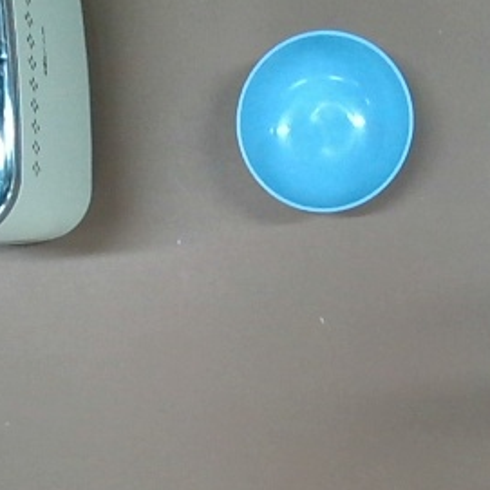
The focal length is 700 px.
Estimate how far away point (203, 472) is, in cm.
62.8
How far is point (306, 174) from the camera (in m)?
0.573
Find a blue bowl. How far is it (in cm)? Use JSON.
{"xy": [324, 105], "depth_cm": 56.7}
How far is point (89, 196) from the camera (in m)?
0.587
